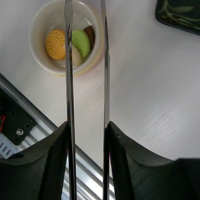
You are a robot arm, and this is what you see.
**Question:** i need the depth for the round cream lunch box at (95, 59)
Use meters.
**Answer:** 0.24 m.

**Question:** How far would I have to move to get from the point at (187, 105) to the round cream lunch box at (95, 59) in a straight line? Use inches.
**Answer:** 7 in.

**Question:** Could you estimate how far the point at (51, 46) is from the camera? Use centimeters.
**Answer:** 27 cm.

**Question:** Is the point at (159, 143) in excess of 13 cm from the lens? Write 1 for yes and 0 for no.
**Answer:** 1

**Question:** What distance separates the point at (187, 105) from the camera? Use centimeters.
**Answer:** 28 cm.

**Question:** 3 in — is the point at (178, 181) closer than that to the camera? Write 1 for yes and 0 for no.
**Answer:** 1

